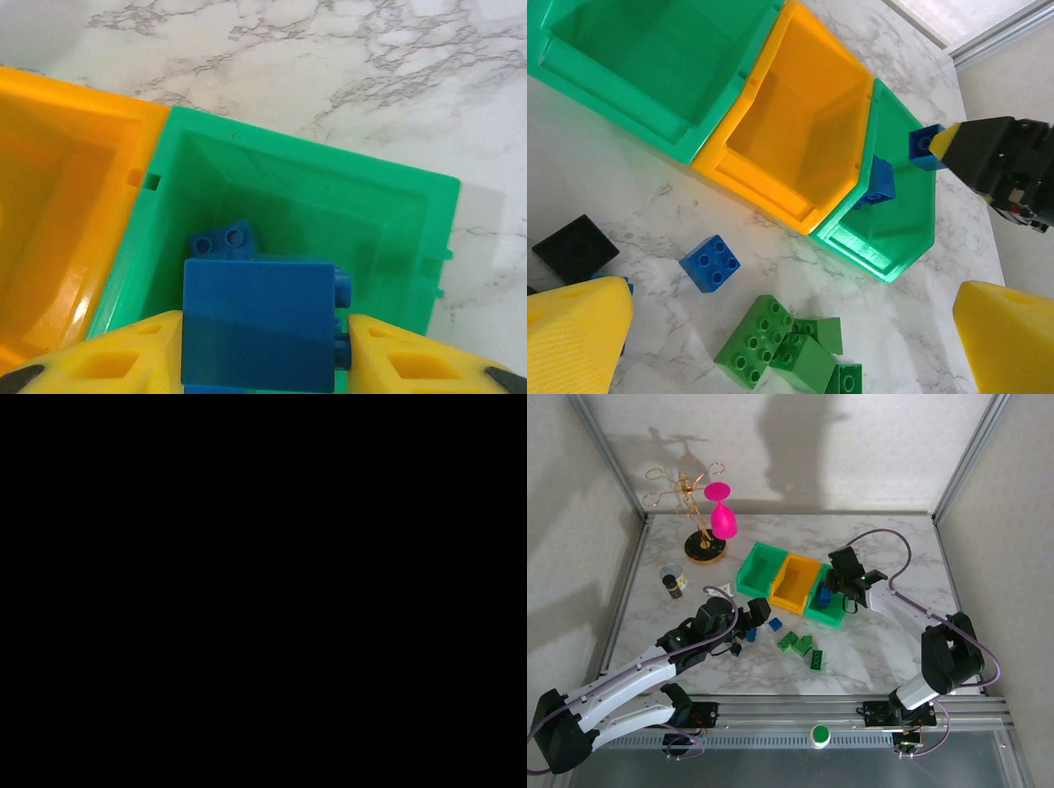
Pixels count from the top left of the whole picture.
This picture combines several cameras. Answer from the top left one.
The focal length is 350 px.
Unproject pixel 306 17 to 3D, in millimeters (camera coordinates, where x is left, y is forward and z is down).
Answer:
(-29, 239, -124)

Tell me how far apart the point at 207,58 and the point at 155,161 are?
13.0 centimetres

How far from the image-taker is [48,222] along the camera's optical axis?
23.1cm

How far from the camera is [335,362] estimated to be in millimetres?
84

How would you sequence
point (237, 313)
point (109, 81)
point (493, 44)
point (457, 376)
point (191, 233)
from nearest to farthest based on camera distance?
1. point (457, 376)
2. point (237, 313)
3. point (191, 233)
4. point (493, 44)
5. point (109, 81)

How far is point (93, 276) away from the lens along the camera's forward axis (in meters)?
0.140

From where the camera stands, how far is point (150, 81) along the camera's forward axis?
24.7 cm

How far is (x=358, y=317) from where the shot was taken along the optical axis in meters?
0.087

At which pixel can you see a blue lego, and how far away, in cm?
(255,323), 8.3 cm

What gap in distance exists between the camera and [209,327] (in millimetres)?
84

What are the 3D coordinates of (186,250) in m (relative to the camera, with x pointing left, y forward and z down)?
(0.040, 0.180, 0.028)

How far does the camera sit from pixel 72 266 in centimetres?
22.2

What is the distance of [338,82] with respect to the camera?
22.5cm

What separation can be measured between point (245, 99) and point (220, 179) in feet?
0.207

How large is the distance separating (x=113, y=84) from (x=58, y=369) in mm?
232

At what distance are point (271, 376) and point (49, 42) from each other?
302 millimetres

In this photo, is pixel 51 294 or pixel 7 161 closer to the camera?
pixel 7 161

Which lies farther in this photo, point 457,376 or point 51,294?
point 51,294
